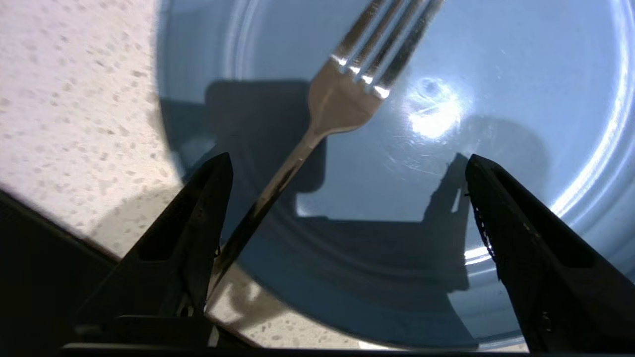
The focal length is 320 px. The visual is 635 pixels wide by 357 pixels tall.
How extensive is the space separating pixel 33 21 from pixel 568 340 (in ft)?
0.691

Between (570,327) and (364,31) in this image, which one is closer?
(570,327)

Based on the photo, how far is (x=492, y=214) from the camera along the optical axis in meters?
0.103

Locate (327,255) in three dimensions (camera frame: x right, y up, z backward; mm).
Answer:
(4, -30, -136)

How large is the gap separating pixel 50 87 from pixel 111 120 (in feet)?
0.097

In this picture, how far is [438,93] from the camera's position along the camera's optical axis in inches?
5.11

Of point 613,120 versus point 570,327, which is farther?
point 613,120

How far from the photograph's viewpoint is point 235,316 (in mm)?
147

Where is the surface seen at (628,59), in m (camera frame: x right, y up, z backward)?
(0.120, 0.048, -0.123)

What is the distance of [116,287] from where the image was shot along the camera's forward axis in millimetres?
69

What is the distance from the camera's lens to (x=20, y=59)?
0.136 m

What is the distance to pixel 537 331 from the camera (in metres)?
0.083

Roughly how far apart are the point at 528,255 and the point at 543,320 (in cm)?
1.6

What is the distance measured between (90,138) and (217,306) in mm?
93

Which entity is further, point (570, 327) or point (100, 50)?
point (100, 50)

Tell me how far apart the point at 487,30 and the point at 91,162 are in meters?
0.174

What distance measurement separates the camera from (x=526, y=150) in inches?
5.22

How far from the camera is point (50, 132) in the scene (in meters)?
0.139

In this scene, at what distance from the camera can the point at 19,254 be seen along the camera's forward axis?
14.7cm

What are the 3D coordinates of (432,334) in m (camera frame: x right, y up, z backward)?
(0.046, -0.059, -0.126)

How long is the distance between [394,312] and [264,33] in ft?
0.403
